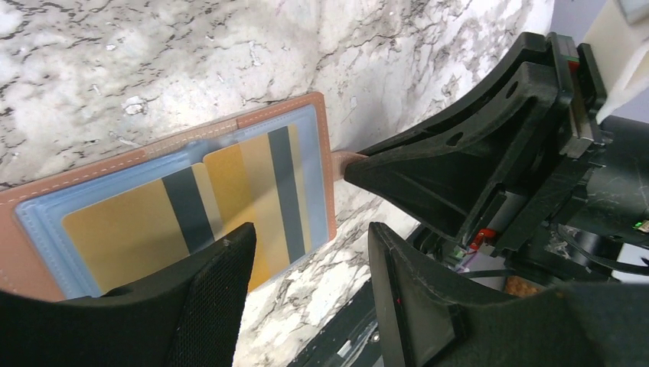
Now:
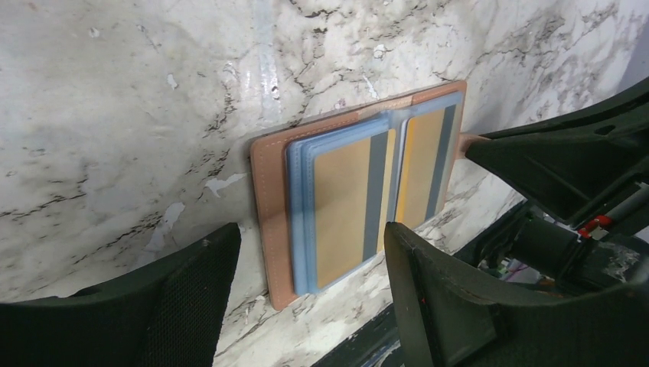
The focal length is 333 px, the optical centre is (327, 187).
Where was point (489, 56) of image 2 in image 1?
[335, 56]
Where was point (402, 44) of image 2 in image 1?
[172, 86]
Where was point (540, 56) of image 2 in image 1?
[419, 33]
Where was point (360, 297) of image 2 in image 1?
[261, 350]
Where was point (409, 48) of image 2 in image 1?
[189, 86]
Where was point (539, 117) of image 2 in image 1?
[447, 95]
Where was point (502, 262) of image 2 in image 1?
[456, 249]
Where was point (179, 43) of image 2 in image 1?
out of view
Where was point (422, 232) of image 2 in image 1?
[322, 261]
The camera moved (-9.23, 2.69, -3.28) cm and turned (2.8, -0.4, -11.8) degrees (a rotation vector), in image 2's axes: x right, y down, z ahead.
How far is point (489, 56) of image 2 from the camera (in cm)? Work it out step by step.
Match in image 1: (335, 56)
Lens distortion: small
With the camera's turn undone = (335, 56) rotated by (-2.8, 0.4, 11.8) degrees = (362, 79)
Disparity in x = 362 - 489 = -127 px
Pixels from centre = 362 - 327 = 35 px
Depth = (focal length × move right - pixels from centre × move ahead) / disparity = (333 × (-9.23) - 35 × (-3.28)) / (-127) = (-3073.59 - (-114.8)) / (-127) = -2958.79 / (-127) = 23.3 cm
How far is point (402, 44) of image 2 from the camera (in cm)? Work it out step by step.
Match in image 1: (172, 86)
Lens distortion: small
With the camera's turn undone = (172, 86) rotated by (-2.8, 0.4, 11.8) degrees = (199, 75)
Disparity in x = 199 - 402 = -203 px
Pixels from centre = 199 - 327 = -128 px
Depth = (focal length × move right - pixels from centre × move ahead) / disparity = (333 × (-9.23) - (-128) × (-3.28)) / (-203) = (-3073.59 - 419.84) / (-203) = -3493.43 / (-203) = 17.2 cm
